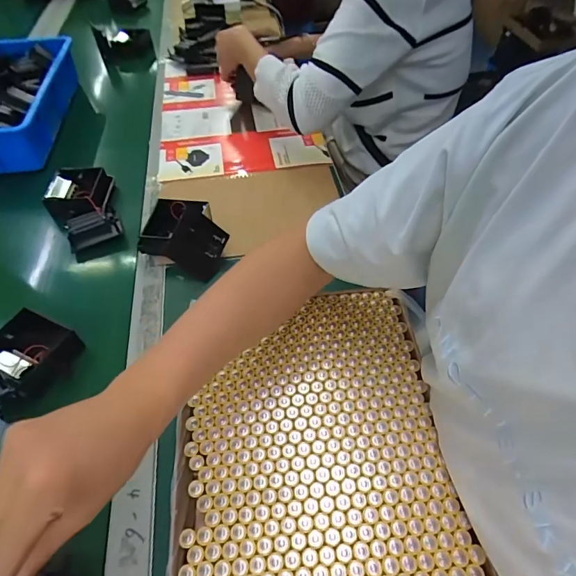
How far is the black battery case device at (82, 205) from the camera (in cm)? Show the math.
Endpoints: (76, 168), (76, 254)
Actual size ≈ 13.7 cm
Size in the image = 254 - 168 = 86 px
Focal length ≈ 420 px
Distance = focal length × actual size / size in the image = 420 × 13.7 / 86 = 66.9 cm
